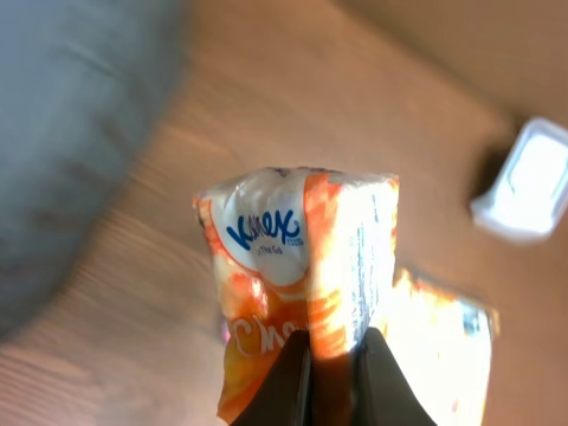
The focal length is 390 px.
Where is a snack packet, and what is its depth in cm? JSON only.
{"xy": [297, 223], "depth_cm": 8.4}
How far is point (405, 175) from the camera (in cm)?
52.1
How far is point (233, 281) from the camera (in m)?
0.106
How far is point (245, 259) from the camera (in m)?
0.101
